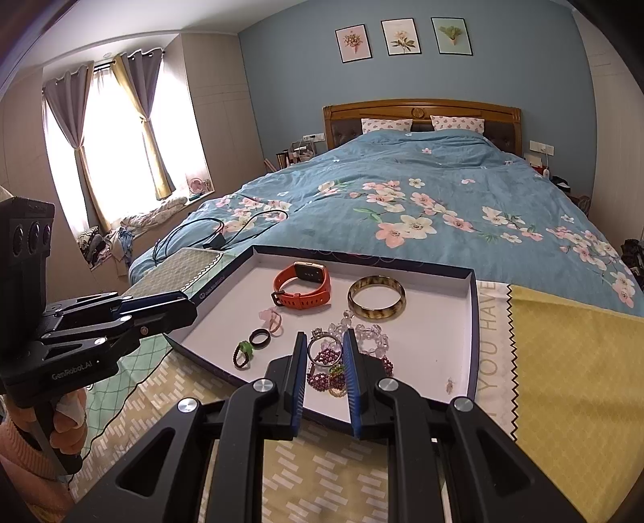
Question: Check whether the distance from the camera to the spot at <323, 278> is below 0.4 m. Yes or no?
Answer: yes

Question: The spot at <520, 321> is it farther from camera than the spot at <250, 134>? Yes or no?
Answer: no

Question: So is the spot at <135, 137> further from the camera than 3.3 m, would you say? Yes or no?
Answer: no

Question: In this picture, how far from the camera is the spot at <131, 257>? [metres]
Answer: 1.59

